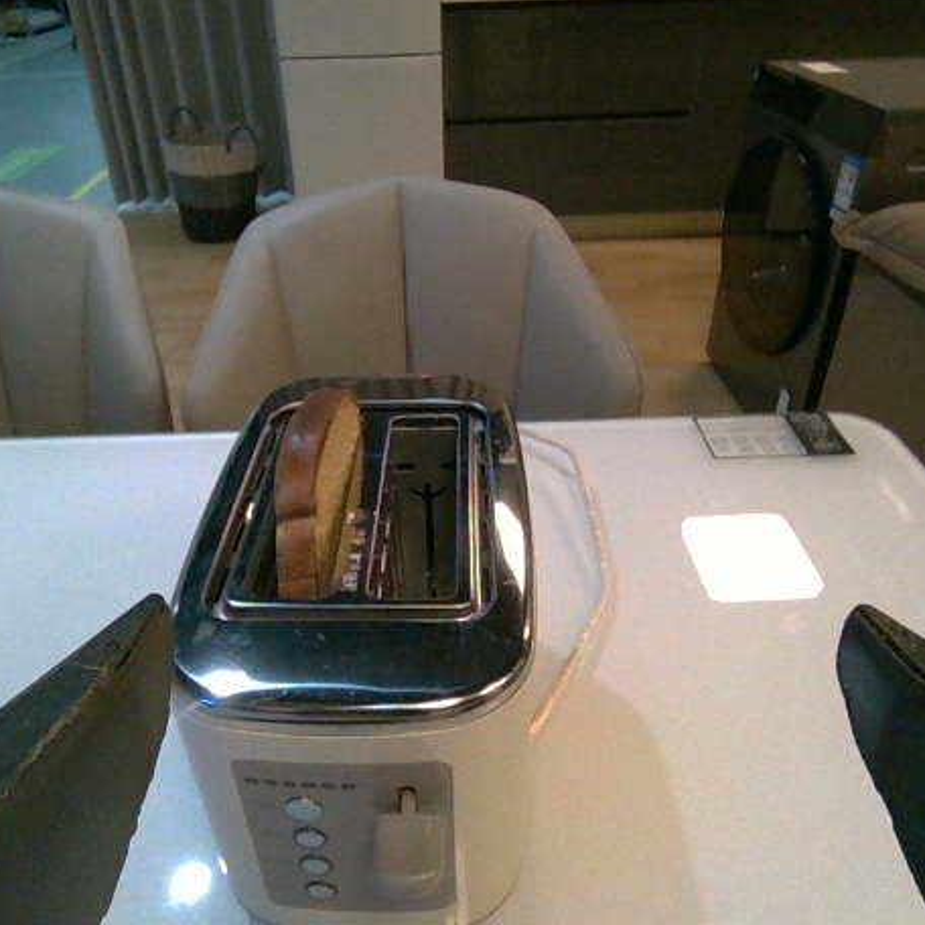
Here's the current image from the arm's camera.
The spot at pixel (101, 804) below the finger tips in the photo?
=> Yes.
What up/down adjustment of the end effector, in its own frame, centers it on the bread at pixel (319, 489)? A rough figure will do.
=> 5 inches down.
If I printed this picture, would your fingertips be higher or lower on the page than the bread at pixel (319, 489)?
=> Lower.
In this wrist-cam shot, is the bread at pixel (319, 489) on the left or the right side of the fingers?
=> Left.
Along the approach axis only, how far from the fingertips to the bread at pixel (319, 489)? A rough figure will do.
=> 9 inches.
